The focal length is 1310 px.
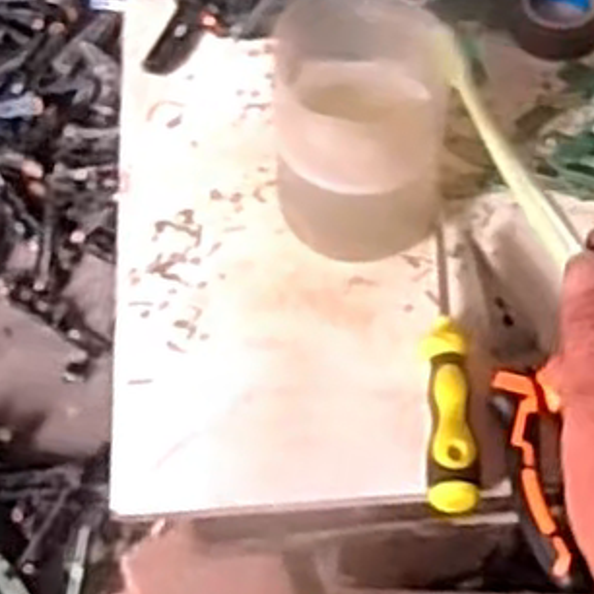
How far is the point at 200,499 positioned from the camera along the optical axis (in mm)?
534

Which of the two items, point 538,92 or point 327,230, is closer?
point 327,230

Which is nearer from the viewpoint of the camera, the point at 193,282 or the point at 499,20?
the point at 193,282

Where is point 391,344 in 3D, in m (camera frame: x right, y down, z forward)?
(0.040, 0.020, 0.563)

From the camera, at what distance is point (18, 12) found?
1.212 meters

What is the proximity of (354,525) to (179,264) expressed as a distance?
141 millimetres

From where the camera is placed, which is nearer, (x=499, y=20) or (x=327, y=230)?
(x=327, y=230)

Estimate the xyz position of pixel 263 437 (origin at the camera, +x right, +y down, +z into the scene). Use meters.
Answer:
(-0.014, 0.058, 0.546)

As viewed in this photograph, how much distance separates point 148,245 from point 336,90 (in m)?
0.109

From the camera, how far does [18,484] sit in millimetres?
983

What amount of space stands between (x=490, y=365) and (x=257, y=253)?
0.119 m

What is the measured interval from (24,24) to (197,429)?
75.5cm

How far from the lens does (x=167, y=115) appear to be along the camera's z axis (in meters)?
0.630

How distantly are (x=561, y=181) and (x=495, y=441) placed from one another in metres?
0.142

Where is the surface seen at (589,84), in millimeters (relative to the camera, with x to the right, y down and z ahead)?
(145, -105, 637)

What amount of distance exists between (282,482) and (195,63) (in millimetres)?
224

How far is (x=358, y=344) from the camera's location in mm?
565

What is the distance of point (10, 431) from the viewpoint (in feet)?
3.293

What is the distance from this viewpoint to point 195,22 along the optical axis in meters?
0.657

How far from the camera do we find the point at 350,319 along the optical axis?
572 mm

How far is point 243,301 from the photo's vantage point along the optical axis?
580 millimetres
